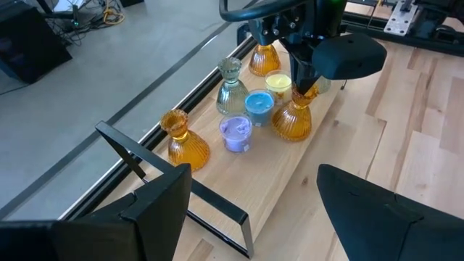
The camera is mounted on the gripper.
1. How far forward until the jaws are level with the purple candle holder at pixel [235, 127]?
approx. 258 millimeters
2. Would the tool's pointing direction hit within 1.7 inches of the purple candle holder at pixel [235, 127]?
nope
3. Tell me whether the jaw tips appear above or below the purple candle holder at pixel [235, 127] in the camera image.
below
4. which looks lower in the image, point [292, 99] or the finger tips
the finger tips
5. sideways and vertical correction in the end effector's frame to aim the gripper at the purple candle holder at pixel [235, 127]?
left 8 millimeters, down 64 millimeters
